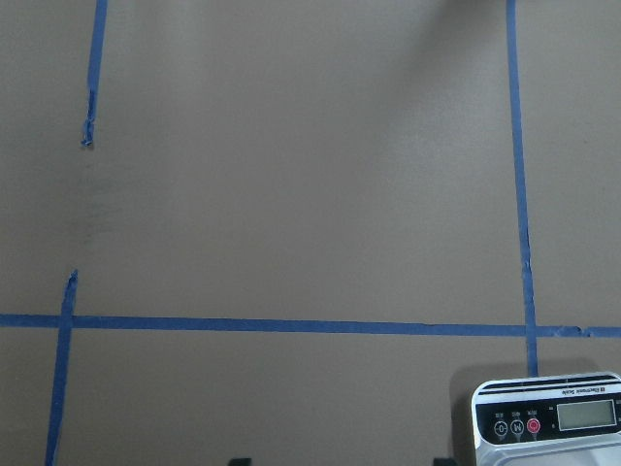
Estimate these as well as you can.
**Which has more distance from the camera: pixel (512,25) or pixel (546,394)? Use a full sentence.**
Between pixel (546,394) and pixel (512,25), the greater distance from the camera belongs to pixel (512,25).

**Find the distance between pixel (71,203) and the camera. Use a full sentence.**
The depth of pixel (71,203) is 0.381 m.

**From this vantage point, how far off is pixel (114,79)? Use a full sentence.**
The depth of pixel (114,79) is 0.403 m.

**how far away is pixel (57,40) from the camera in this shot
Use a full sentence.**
Pixel (57,40) is at a depth of 0.402 m.

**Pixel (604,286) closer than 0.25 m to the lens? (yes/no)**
No.

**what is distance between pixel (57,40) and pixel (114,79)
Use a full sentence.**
Taking depth into account, pixel (57,40) and pixel (114,79) are 0.062 m apart.

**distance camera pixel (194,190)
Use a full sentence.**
From the lens, pixel (194,190) is about 0.396 m away.

